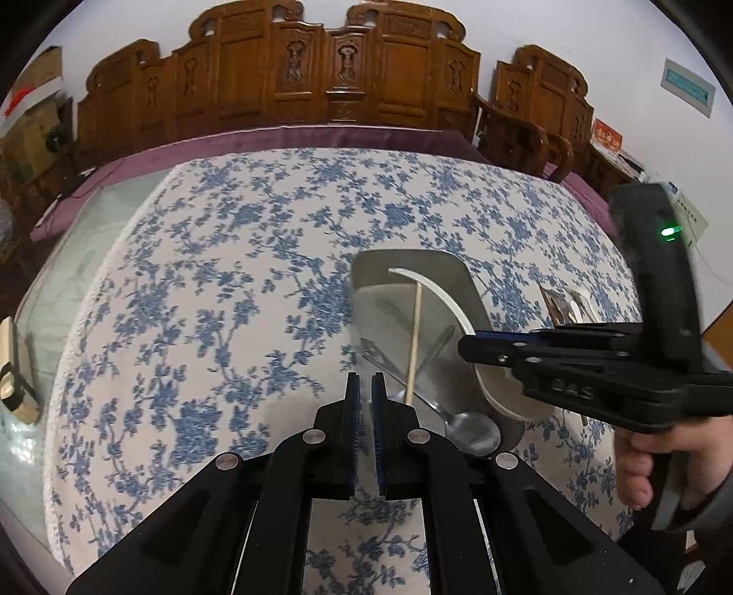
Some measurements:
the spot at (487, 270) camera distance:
0.360 meters
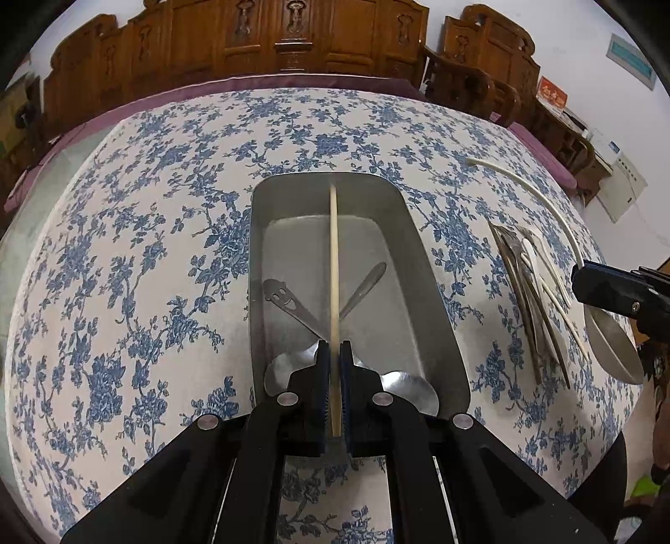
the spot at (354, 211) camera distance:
0.248 meters
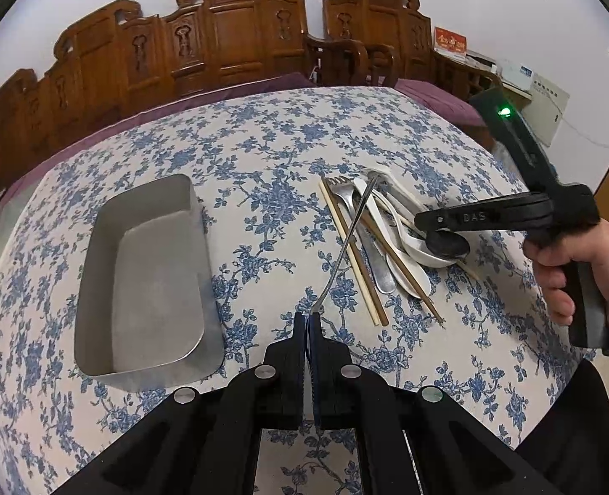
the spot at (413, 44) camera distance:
1.085 meters
